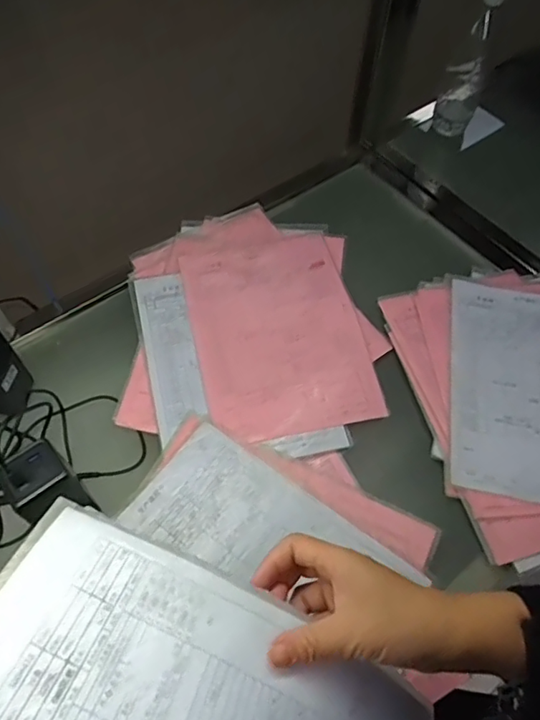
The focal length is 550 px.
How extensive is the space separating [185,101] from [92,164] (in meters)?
0.214

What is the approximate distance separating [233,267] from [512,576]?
516mm

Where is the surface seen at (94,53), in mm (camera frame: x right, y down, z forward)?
(-302, -529, 938)

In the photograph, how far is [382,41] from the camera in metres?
0.740

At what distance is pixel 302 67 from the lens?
0.843m

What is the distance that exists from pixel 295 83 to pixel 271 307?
38.7cm

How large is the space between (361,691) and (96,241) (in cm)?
94.8

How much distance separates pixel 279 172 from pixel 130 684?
0.840 meters

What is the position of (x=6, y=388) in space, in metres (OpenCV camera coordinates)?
(-0.292, 0.032, 0.612)

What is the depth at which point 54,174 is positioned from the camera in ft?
3.377

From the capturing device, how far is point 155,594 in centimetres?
34.4

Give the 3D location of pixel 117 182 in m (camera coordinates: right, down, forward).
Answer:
(-0.292, -0.341, 1.047)

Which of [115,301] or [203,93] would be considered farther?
[203,93]

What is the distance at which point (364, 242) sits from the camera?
938 millimetres

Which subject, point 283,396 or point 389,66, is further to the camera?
point 389,66

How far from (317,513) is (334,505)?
20 mm

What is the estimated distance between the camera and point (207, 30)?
883mm

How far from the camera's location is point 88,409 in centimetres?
64.5

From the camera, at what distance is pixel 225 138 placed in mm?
974

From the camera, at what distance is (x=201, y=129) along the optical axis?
3.215 feet

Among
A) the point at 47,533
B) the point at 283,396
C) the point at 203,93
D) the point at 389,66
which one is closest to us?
the point at 47,533

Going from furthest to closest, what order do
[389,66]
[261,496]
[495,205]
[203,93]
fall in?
[495,205] → [203,93] → [389,66] → [261,496]

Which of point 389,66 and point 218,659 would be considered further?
point 389,66
